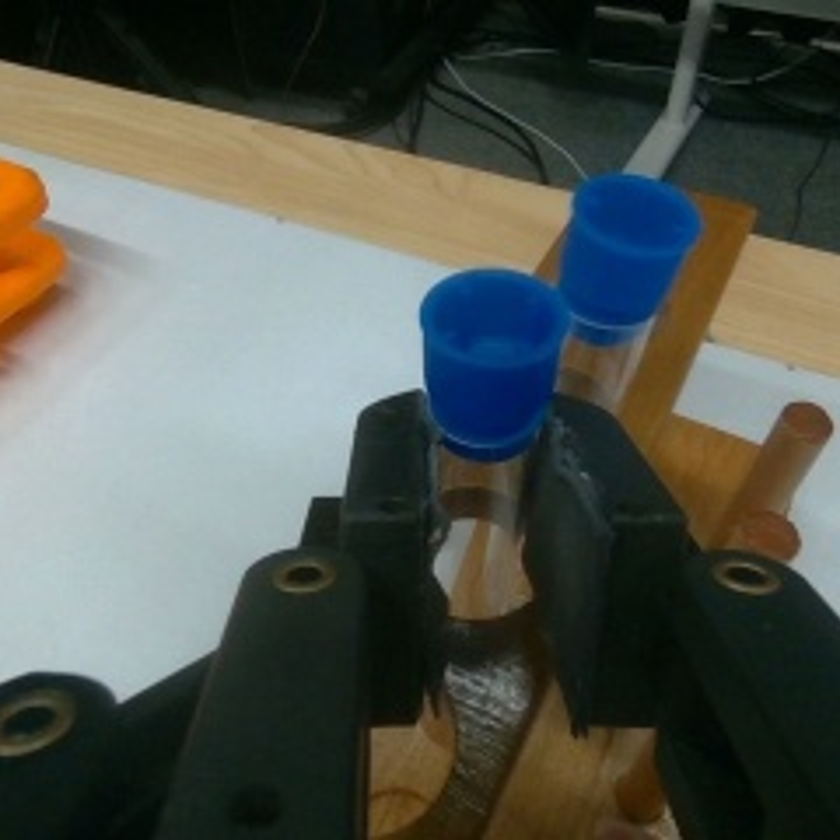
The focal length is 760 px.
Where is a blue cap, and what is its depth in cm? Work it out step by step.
Position in the image: (495, 320)
Edges: (495, 271), (495, 460)
Apparent span = 460 − 271 = 189 px
Real span ≈ 2.0 cm
Depth = focal length × real span / apparent span = 760 × 2.0 / 189 = 8.0 cm
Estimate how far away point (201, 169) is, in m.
0.381
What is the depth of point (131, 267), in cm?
29.7
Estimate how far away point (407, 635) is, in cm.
7.7
